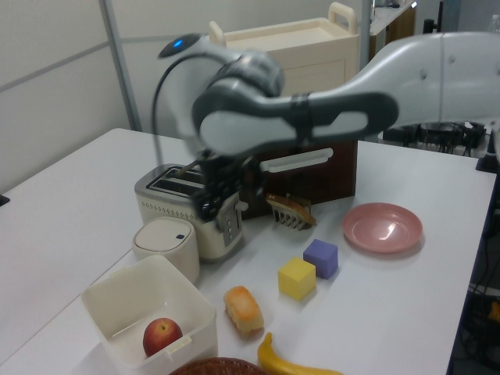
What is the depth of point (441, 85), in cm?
55.8
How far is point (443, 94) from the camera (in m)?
0.562
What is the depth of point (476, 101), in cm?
55.7
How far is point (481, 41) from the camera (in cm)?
55.3
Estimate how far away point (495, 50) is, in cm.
54.3
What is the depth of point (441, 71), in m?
0.556
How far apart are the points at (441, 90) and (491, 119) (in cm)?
8.9
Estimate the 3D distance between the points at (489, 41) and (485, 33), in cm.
2.2
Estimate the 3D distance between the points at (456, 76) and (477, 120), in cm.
8.1
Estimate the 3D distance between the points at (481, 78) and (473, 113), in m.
0.046
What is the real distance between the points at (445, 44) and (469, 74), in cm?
4.7
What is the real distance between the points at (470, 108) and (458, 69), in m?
0.049
